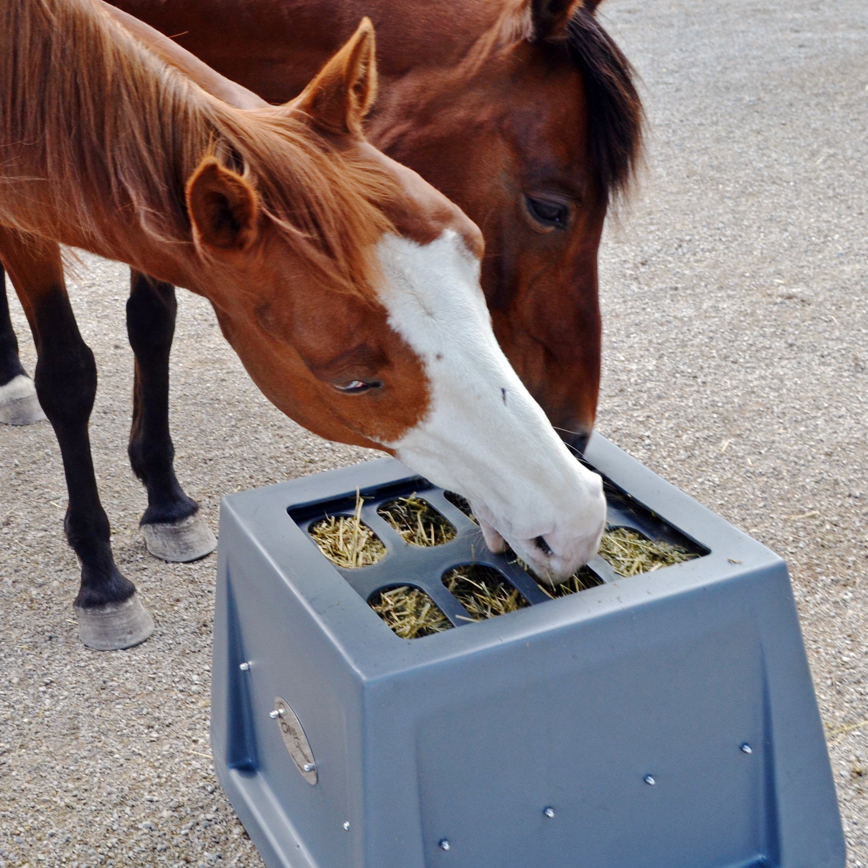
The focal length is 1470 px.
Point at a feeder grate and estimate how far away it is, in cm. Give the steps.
Pixel: (466, 557)
Endpoints: (324, 554), (702, 554)
Size in the image = 702 - 324 = 378 px
Real size ≈ 42.9 cm
Distance = focal length * real size / size in the image = 1470 * 42.9 / 378 = 166.8 cm
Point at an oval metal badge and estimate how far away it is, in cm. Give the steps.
Pixel: (295, 740)
Endpoints: (276, 697), (314, 785)
Size in the image = sqrt((314 - 276)^2 + (785 - 697)^2) = 96 px
Real size ≈ 10.5 cm
Distance = focal length * real size / size in the image = 1470 * 10.5 / 96 = 160.8 cm
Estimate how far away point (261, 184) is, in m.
1.469
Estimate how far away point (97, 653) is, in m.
2.105
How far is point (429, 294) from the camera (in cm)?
149.0
